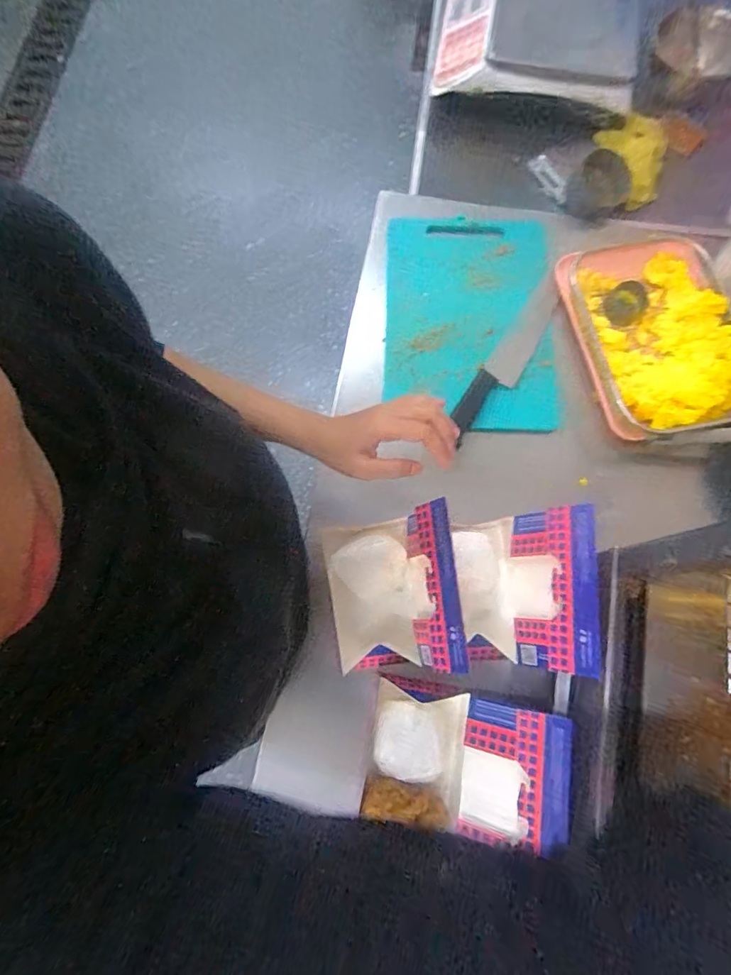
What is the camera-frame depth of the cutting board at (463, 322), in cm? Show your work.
Edge pixels: (471, 218), (472, 428)
True size across the view ≈ 31.7 cm
Apparent size = √((472 - 471)² + (428 - 218)²) = 210 px
Focal length ≈ 480 px
Distance = focal length · true size / apparent size = 480 · 31.7 / 210 = 72.5 cm
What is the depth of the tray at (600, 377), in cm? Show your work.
Edge pixels: (626, 242), (653, 439)
True size across the view ≈ 28.6 cm
Apparent size = √((653 - 626)² + (439 - 242)²) = 199 px
Distance = focal length · true size / apparent size = 480 · 28.6 / 199 = 69.0 cm
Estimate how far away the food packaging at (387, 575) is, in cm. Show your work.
Edge pixels: (431, 500), (456, 674)
True size across the view ≈ 20.3 cm
Apparent size = √((456 - 431)² + (674 - 500)²) = 176 px
Distance = focal length · true size / apparent size = 480 · 20.3 / 176 = 55.4 cm
